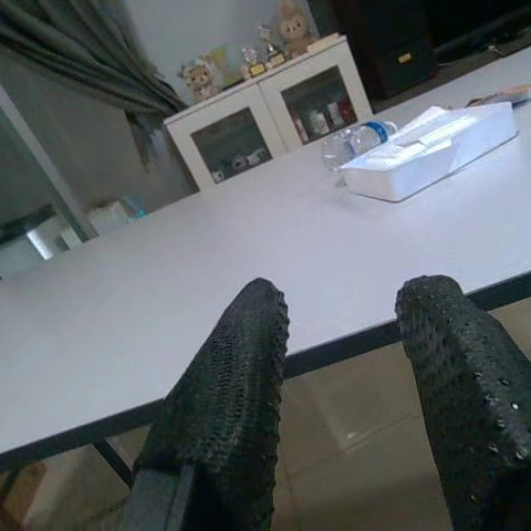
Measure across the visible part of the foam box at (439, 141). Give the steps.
True span ~ 17.3 cm
Edges: (352, 192), (506, 103)
Span in pixels = sqrt((506 - 352)**2 + (192 - 103)**2) = 178 px
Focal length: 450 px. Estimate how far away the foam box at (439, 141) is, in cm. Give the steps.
Depth = focal length * true span / span in pixels = 450 * 17.3 / 178 = 43.7 cm
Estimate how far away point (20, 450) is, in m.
0.306
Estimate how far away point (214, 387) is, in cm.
6.4
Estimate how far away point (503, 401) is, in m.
0.060
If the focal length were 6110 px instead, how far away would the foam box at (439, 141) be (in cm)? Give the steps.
Depth = focal length * true span / span in pixels = 6110 * 17.3 / 178 = 593.8 cm
